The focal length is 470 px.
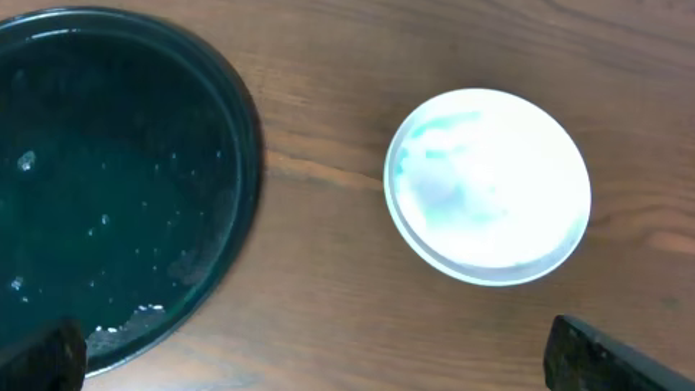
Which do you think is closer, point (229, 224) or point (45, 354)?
point (45, 354)

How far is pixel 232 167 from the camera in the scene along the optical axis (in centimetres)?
43.3

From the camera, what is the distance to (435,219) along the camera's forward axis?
1.430ft

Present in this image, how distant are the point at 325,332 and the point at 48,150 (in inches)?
12.17

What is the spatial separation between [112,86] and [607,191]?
0.498 metres

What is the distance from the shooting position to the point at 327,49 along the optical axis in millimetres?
492

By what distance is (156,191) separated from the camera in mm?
417

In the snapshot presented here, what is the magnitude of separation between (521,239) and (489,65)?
191 millimetres

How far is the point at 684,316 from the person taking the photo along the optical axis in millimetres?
445

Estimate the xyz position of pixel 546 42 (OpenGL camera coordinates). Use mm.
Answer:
(216, 168, -526)

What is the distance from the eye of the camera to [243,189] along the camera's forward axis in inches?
16.81

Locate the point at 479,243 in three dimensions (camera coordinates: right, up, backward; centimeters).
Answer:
(11.8, -4.3, -43.4)

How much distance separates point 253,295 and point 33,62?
325 millimetres

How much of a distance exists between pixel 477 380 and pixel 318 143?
0.254m

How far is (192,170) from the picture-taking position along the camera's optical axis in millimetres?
428

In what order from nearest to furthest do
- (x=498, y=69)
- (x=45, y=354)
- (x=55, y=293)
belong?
1. (x=45, y=354)
2. (x=55, y=293)
3. (x=498, y=69)

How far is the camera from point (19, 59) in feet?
1.438

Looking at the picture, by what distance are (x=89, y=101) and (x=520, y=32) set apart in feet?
1.507

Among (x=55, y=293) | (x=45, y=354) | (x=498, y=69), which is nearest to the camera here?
(x=45, y=354)

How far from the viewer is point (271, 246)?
421mm

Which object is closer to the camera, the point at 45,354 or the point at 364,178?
the point at 45,354

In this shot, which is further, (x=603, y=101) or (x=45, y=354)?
(x=603, y=101)

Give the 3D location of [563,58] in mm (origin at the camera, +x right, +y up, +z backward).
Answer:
(232, 149, -521)
